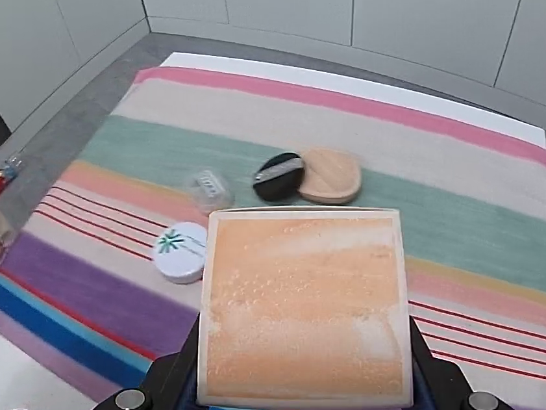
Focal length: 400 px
[request] Give me the width of the box at (x=305, y=290), please. Give it in centimeters. Reply in plain English.
[reply] It measures about 5 centimetres.
[request] What's the depth to the box at (x=305, y=290), in centimeters? Reply in plain English.
[reply] I'd say 9 centimetres.
[request] In this picture, how far from the camera is the striped cloth, in centimeters? Reply in plain English.
[reply] Approximately 33 centimetres.
